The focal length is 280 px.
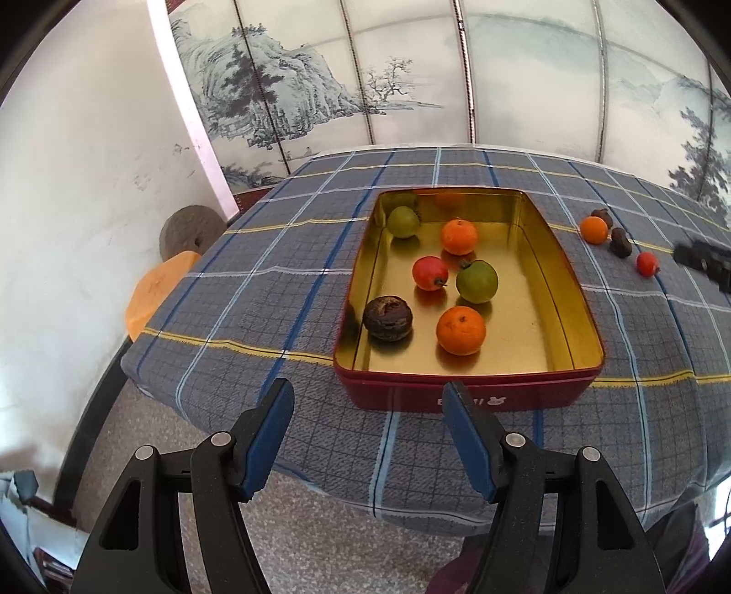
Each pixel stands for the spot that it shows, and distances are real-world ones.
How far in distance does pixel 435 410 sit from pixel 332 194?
0.396 meters

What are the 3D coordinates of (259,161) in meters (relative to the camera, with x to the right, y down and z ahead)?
(-0.599, -0.829, 1.339)

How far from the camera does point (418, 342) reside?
22.3 centimetres

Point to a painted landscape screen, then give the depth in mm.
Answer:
(411,78), 771 mm

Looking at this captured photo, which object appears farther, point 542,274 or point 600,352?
point 542,274

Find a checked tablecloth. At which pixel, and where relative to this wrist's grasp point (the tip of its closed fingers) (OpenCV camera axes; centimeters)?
(274, 283), offset (-10.4, -6.4, 17.7)

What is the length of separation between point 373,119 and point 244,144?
0.756 meters

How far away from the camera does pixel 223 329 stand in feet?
0.900

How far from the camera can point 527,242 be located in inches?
10.70

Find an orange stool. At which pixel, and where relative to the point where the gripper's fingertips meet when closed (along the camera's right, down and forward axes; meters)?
[156, 290], offset (-0.648, -0.092, 0.558)

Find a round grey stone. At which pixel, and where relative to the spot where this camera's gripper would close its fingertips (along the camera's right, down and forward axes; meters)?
(188, 231), offset (-1.008, -0.475, 1.183)

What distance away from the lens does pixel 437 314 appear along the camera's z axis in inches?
9.36

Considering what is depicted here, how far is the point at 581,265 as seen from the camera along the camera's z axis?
0.793 ft

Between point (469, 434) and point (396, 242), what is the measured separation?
0.865 ft

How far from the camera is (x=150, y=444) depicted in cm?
83.9

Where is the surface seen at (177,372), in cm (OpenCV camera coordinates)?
(-20.0, 6.7, 24.5)

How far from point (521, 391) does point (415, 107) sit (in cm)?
109.7

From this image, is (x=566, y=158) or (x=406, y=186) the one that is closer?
(x=406, y=186)

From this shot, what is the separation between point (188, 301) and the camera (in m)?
0.325

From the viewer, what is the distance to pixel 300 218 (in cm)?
41.2

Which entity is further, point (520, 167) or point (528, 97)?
point (528, 97)
